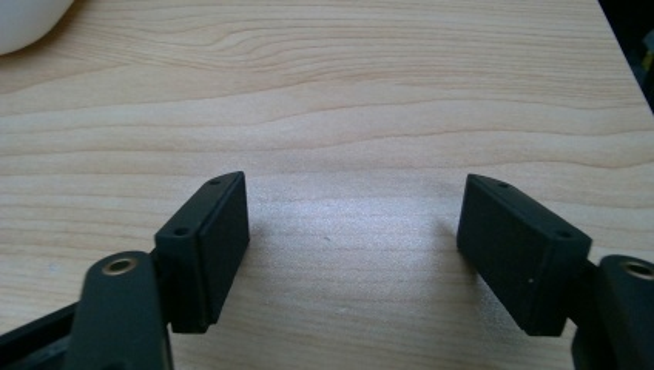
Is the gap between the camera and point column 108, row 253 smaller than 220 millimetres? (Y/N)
Y.
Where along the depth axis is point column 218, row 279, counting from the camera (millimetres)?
~72 millimetres.
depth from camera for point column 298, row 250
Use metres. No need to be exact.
~0.10 metres.
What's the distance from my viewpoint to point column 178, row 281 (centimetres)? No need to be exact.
~6 centimetres.
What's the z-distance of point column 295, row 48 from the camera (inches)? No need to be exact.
~6 inches.
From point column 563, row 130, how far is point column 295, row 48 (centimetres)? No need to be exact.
~11 centimetres.
